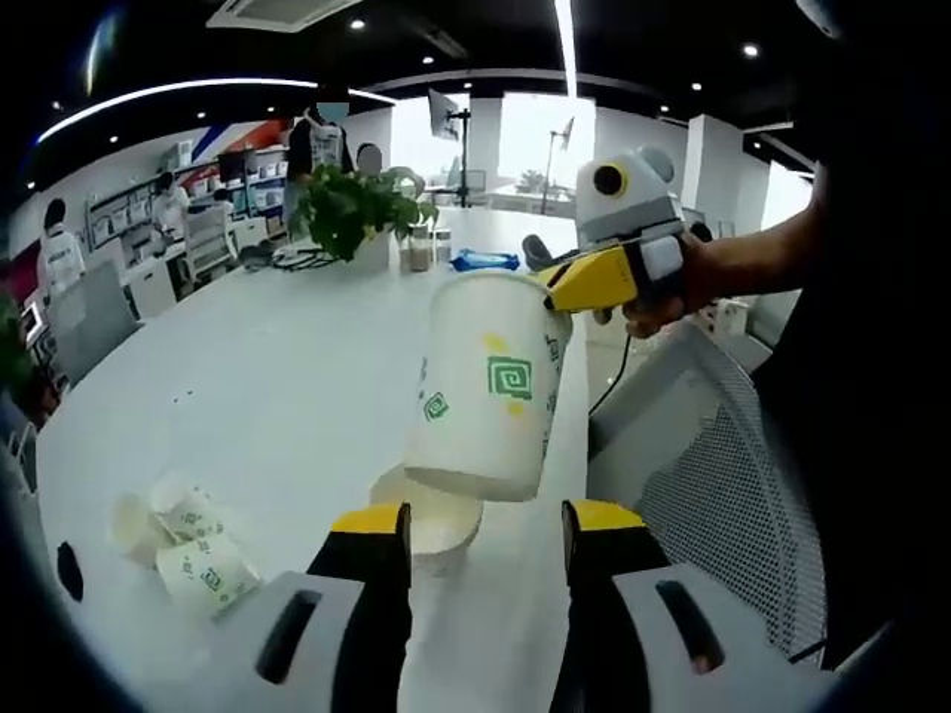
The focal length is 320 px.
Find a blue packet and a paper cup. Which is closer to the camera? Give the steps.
Blue packet: at (467, 260), depth ≈ 79.7 cm
Paper cup: at (486, 397), depth ≈ 11.1 cm
Comparison: 11.1 < 79.7
Answer: paper cup
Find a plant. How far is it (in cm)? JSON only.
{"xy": [345, 208], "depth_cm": 61.3}
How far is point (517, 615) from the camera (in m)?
0.19
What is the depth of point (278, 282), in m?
0.75
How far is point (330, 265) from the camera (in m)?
0.86
